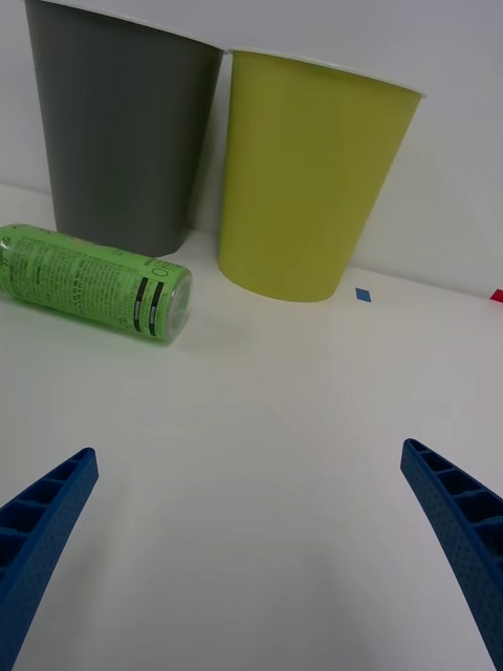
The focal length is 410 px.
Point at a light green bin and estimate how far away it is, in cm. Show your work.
Pixel: (310, 173)
Edge pixels: (271, 296), (328, 69)
Size in the image = sqrt((328 - 271)**2 + (296 - 69)**2) = 234 px
True size ~ 22.6 cm
Distance from the camera = focal length * true size / size in the image = 410 * 22.6 / 234 = 39.6 cm
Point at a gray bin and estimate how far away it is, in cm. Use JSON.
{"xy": [123, 136], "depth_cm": 40.5}
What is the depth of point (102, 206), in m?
0.446
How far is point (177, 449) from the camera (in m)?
0.257
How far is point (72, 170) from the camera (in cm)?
43.0
